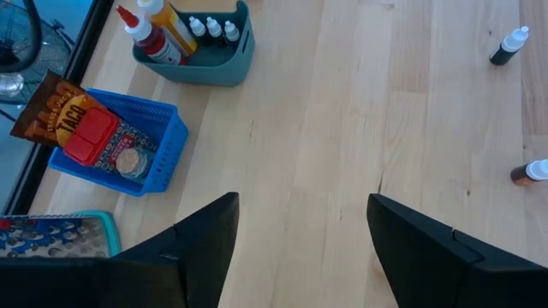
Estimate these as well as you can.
how much left or right till im lined up with the small jar at column 134, row 161
17.4 cm left
Fingertips: closer than 60 cm to the brown taco packet at column 60, row 103?
Yes
remaining fingertip advance to the blue slatted plastic tray at column 152, row 115?
26.0 cm
Depth reading at the small jar at column 134, row 161?
31.5 cm
So is the blue slatted plastic tray at column 152, row 115 left of the fingers, or right of them?
Left
